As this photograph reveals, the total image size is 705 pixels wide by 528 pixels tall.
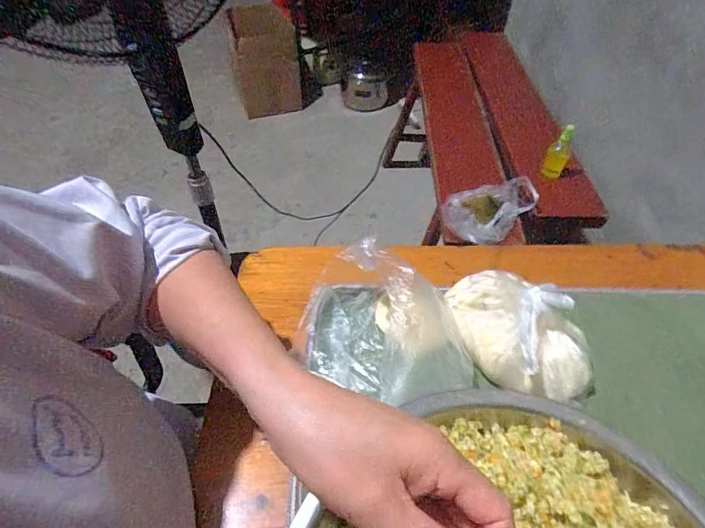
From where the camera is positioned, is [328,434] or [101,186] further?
[101,186]

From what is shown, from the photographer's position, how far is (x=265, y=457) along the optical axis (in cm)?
36.3

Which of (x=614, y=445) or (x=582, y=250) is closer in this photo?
(x=614, y=445)

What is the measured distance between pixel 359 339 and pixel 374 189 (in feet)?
5.066

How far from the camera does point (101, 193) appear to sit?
29.4 cm

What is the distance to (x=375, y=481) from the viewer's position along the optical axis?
0.597ft

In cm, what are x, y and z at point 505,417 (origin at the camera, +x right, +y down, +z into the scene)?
(11.8, 11.9, 32.1)

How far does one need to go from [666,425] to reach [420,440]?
1.037ft

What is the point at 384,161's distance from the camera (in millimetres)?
2001

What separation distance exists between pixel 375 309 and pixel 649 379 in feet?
0.902

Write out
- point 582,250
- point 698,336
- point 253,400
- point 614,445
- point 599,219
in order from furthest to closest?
point 599,219 → point 582,250 → point 698,336 → point 614,445 → point 253,400

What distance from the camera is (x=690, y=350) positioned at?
1.405 feet

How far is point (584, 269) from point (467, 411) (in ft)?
1.004

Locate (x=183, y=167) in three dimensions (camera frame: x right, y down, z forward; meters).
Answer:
(-0.365, -0.208, 0.899)

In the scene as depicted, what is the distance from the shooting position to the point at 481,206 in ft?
2.967

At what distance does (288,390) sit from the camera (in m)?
0.205

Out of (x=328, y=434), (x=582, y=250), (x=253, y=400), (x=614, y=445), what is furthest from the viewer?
(x=582, y=250)

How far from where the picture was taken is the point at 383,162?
2007 millimetres

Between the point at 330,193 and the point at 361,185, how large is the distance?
16.6 cm

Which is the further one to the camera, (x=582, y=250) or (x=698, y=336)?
(x=582, y=250)

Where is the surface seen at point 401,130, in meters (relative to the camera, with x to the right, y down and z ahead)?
(0.224, -0.616, 1.920)

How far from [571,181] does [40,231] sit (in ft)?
3.561

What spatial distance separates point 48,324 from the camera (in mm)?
230
